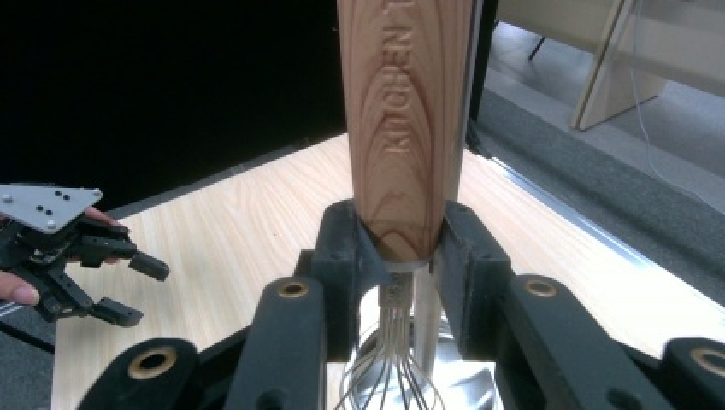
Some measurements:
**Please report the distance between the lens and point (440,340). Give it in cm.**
36.4

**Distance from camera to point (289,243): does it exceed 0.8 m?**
no

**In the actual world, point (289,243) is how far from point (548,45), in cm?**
230.5

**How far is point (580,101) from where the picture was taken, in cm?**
152.1

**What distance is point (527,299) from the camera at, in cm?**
6.6

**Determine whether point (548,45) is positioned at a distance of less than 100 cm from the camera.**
no

